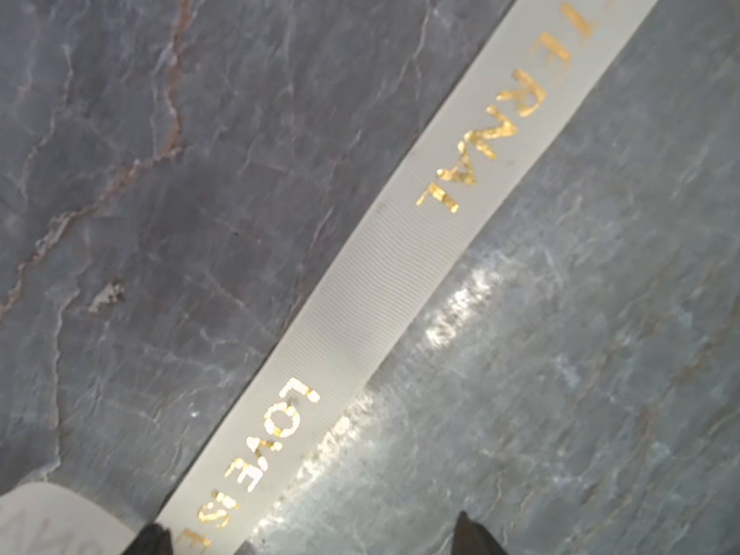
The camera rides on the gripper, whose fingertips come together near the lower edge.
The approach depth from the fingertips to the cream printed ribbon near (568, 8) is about 2.1 in.
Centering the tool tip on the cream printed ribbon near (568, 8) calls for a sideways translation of 2.3 in right.
